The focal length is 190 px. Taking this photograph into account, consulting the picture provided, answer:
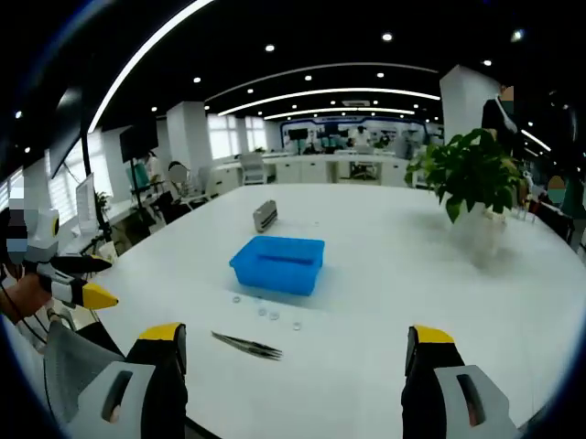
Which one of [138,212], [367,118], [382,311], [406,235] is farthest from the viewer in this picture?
[367,118]

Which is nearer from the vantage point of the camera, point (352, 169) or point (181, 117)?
point (181, 117)

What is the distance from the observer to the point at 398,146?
8.821 ft

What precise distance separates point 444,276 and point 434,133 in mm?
5801

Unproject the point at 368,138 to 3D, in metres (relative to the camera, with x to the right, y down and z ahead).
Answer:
(2.090, -2.730, 4.766)

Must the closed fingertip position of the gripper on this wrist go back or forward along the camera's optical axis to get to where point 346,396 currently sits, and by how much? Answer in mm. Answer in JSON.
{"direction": "forward", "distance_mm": 40}

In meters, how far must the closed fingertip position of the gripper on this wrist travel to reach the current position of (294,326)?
0.174

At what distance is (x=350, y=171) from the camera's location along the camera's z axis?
4691 millimetres

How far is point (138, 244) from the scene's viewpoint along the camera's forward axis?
2.009 ft

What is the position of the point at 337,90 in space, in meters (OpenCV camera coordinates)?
(1.035, -3.545, 3.712)

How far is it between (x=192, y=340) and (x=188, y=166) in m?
4.338

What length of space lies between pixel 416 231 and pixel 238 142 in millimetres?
6135

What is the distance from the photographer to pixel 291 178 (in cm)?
285.9

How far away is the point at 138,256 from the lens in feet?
1.699

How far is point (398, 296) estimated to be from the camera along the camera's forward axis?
301 millimetres

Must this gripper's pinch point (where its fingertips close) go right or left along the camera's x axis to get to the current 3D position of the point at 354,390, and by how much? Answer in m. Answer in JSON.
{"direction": "right", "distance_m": 0.069}

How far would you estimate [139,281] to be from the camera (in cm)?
39.4

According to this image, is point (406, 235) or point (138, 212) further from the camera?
point (138, 212)

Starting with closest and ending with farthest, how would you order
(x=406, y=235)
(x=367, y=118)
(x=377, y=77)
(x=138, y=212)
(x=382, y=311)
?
1. (x=382, y=311)
2. (x=406, y=235)
3. (x=138, y=212)
4. (x=377, y=77)
5. (x=367, y=118)

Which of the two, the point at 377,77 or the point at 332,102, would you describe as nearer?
the point at 377,77

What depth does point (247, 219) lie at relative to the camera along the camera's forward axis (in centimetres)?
70.9

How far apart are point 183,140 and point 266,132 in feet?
9.853

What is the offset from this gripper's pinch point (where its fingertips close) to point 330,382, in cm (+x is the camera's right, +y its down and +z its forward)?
(4.1, 12.5, 6.2)

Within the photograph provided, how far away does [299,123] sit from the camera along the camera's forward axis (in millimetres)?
5380

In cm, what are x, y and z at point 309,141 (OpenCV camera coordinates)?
(40.9, -276.9, 529.8)

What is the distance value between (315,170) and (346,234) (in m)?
2.348

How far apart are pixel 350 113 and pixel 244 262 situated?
6.012 metres
